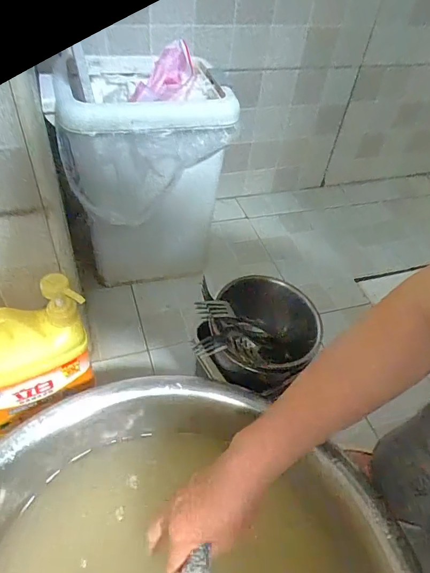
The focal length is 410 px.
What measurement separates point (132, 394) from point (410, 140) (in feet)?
3.152

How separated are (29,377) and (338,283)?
62.3 centimetres

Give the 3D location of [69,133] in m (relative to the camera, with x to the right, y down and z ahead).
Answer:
(-0.189, -0.198, 0.526)

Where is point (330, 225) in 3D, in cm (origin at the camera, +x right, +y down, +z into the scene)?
(29.0, -15.2, 101.4)

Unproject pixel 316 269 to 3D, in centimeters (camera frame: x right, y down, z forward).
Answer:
(22.2, -3.8, 88.3)

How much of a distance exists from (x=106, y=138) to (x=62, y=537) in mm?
480

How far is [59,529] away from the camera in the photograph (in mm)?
439

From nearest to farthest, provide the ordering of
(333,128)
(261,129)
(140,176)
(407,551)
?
(407,551) < (140,176) < (261,129) < (333,128)

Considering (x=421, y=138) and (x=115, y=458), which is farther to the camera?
(x=421, y=138)

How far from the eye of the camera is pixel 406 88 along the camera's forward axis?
912mm

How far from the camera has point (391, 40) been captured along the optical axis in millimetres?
857

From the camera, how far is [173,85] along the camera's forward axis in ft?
2.092

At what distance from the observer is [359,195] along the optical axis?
41.92 inches

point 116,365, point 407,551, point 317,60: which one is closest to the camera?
point 407,551

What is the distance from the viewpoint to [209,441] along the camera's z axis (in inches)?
19.94

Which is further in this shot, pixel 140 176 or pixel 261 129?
pixel 261 129

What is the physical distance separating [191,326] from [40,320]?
0.309 meters

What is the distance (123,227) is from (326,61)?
57.3 cm

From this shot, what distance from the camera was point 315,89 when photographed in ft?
2.955

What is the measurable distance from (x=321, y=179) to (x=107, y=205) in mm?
685

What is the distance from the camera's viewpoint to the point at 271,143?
969mm

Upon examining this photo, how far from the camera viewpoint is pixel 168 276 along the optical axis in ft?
2.572

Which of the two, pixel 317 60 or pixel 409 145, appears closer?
pixel 317 60
